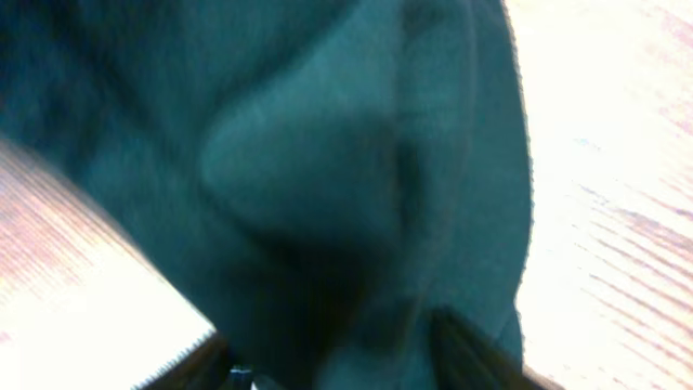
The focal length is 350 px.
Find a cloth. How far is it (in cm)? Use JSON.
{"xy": [289, 135], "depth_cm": 17.3}
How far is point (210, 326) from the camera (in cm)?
19.0
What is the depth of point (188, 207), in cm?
18.2
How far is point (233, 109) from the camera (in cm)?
18.4
